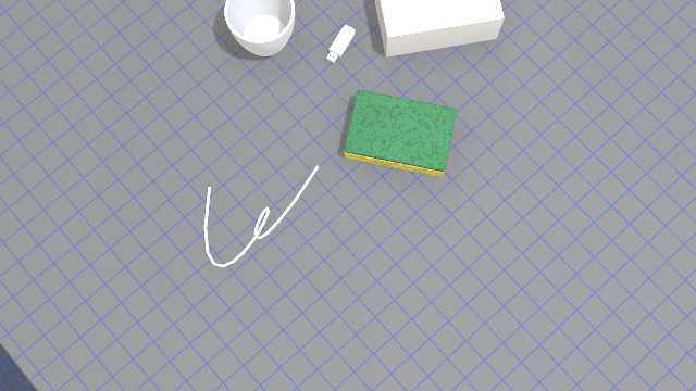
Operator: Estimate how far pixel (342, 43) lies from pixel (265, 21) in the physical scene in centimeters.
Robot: 9.0
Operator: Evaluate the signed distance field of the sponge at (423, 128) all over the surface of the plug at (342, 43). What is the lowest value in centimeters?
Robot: 4.8
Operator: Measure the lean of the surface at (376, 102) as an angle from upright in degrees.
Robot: 90
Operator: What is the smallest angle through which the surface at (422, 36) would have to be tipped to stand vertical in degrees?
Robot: 1
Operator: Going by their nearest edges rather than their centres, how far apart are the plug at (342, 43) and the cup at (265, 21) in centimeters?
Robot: 4.4
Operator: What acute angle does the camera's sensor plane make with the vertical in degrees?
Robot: 76
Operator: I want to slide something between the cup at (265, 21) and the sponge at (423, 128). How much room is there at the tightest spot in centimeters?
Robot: 9.2
